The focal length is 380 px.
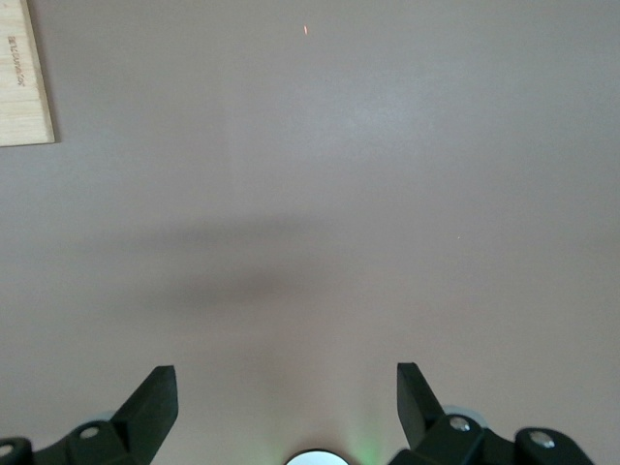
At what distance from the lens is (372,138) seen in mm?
602

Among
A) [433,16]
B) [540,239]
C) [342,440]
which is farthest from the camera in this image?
[342,440]

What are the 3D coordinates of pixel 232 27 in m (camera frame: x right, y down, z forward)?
(-0.124, -0.318, 0.574)

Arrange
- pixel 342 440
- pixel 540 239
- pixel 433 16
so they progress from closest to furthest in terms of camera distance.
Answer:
pixel 433 16 → pixel 540 239 → pixel 342 440

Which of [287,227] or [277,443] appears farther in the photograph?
[277,443]

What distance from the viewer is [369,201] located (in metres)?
0.621

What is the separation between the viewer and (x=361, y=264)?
0.641 m

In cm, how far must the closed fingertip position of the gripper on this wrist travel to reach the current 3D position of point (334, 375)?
55.5

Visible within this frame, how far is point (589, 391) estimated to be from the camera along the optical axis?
26.80 inches

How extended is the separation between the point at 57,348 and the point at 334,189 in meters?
0.576

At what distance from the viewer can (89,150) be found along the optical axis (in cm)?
61.0

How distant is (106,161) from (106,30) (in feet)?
0.658

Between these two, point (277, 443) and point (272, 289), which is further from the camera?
point (277, 443)

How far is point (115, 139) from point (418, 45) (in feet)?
1.653

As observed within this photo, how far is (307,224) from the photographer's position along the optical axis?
2.065 ft

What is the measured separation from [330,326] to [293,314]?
7.1cm

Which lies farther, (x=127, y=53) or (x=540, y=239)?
(x=540, y=239)

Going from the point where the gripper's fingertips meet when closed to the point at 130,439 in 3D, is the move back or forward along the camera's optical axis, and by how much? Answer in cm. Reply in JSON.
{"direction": "back", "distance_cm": 4.9}

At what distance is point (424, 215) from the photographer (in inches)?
24.59

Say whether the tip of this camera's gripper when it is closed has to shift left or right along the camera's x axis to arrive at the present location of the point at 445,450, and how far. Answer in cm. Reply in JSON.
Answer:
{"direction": "right", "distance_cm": 4.5}

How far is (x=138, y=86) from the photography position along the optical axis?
59.1cm

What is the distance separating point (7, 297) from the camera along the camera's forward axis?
0.657 m

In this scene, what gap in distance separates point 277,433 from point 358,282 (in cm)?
33.2

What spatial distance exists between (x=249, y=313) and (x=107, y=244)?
0.271m

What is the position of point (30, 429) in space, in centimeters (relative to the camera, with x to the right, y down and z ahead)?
(-53.5, 37.1, 70.6)

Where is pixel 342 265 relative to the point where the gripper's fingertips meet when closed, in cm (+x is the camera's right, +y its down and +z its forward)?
(6.2, -0.5, 47.8)

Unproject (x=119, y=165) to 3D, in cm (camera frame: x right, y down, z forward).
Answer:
(-31.8, -11.3, 61.4)
